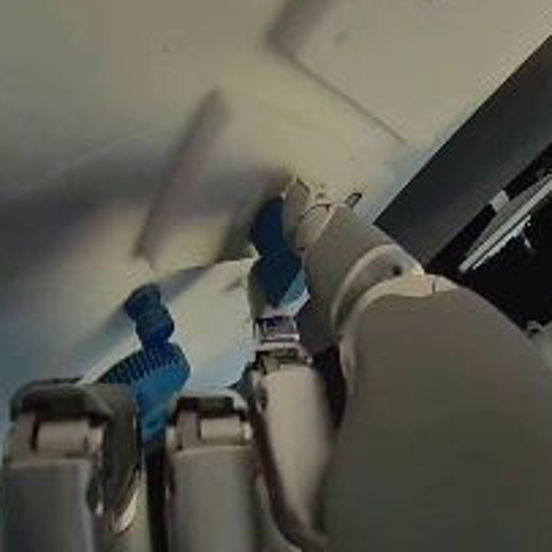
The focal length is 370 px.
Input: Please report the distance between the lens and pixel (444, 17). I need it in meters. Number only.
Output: 0.106
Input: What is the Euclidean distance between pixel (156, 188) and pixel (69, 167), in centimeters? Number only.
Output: 2.9
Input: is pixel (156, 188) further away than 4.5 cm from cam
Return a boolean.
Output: true
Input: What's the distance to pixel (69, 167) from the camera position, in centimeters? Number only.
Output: 7.9
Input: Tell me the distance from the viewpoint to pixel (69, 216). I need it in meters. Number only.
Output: 0.089
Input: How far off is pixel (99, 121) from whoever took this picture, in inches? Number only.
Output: 3.0
